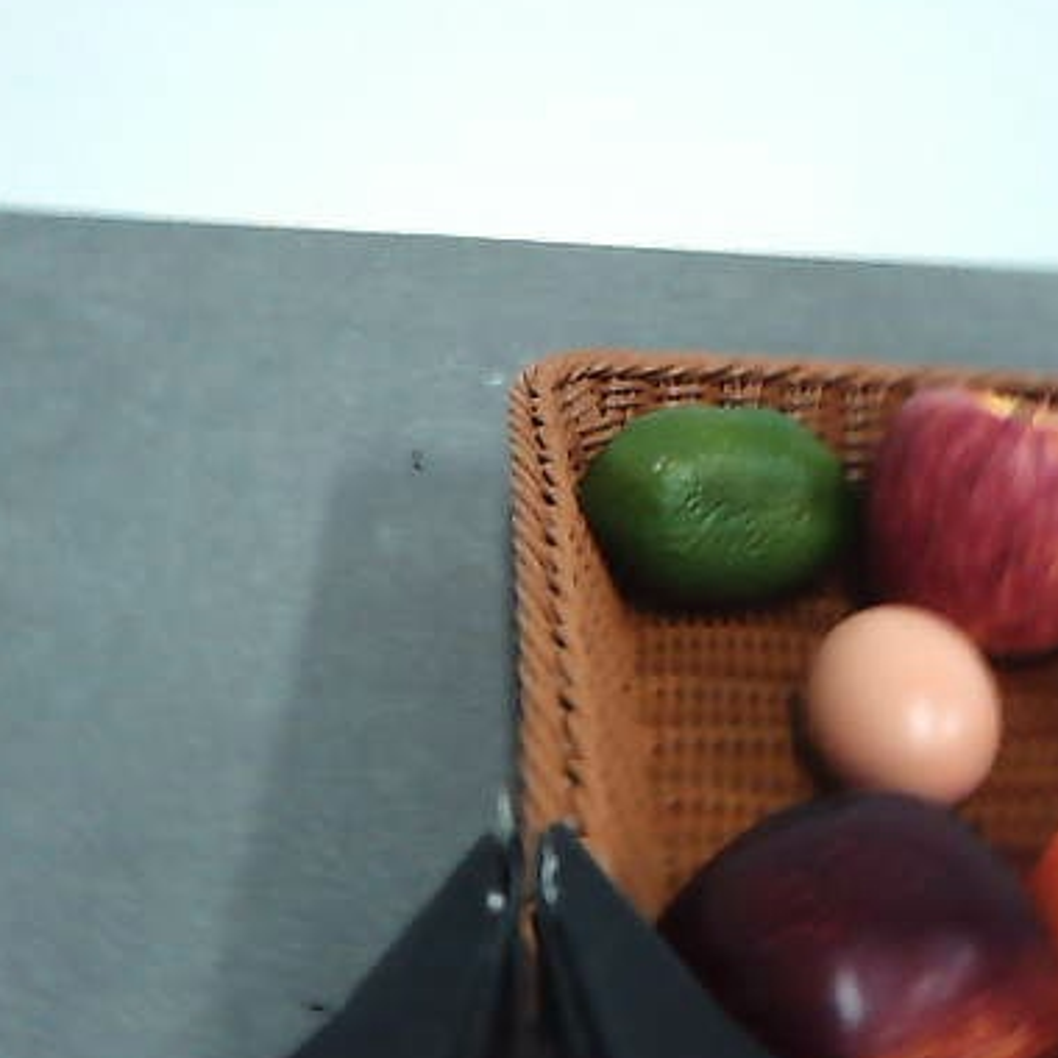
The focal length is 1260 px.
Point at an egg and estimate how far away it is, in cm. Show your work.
Location: (903, 703)
Endpoints: (802, 682), (1004, 721)
Size in pixels = √((1004 - 802)² + (721 - 682)²) = 206 px
Real size ≈ 4.7 cm
Distance = focal length · real size / size in pixels = 1260 · 4.7 / 206 = 28.7 cm
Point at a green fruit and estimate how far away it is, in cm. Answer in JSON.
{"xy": [716, 499], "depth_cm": 34.7}
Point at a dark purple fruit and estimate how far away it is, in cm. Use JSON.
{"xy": [878, 970], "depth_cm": 19.3}
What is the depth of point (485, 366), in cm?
56.3
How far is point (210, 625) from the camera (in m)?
0.374
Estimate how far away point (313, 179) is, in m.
0.702
